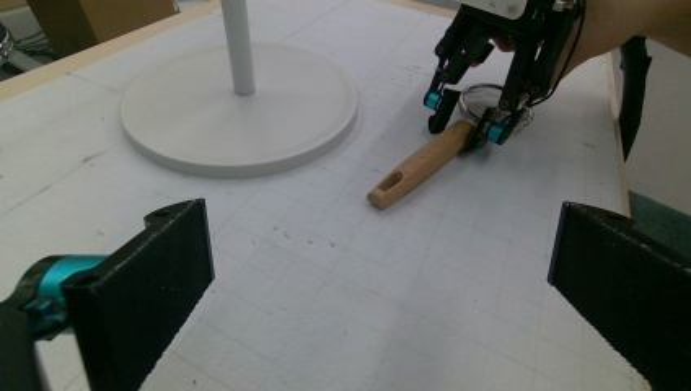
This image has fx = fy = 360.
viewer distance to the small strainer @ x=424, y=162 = 26.8 centimeters.
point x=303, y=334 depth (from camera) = 18.8 centimeters.
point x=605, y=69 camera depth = 45.5 centimeters.
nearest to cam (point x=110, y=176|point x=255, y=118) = Point x=110, y=176.
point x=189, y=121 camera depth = 29.3 centimeters.
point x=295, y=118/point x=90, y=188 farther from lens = Point x=295, y=118.
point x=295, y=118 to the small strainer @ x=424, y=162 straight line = 11.8 centimeters.
